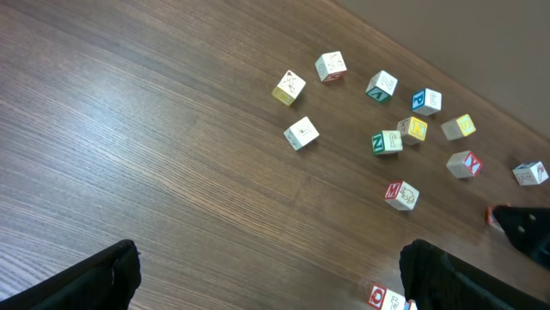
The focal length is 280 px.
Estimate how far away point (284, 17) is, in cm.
42.2
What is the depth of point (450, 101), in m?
0.476
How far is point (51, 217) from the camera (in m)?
0.296
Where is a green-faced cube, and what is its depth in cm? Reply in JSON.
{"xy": [387, 139], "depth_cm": 39.1}
